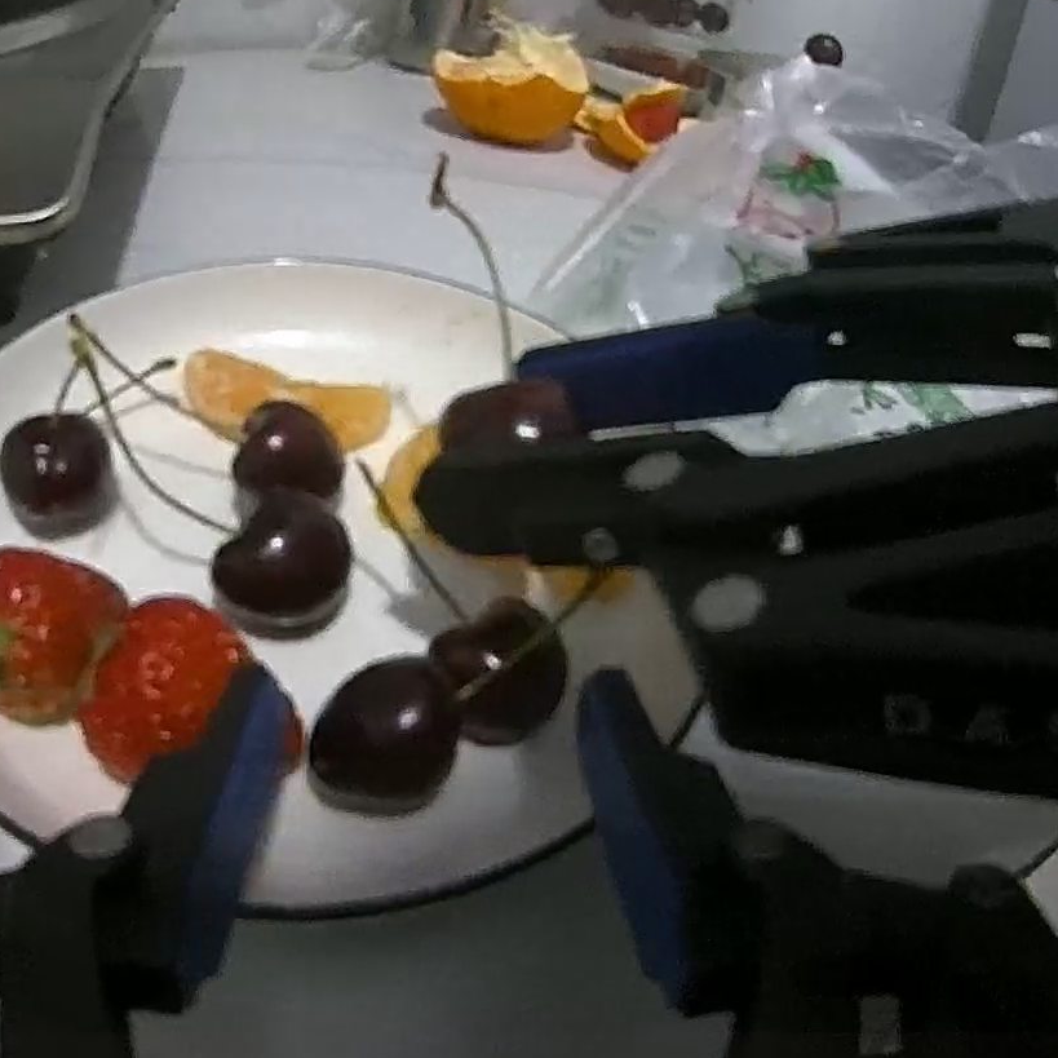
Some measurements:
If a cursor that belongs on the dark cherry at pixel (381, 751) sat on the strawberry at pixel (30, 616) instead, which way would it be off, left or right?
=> left
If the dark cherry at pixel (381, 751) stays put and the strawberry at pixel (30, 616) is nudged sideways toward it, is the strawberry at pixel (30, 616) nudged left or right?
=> right
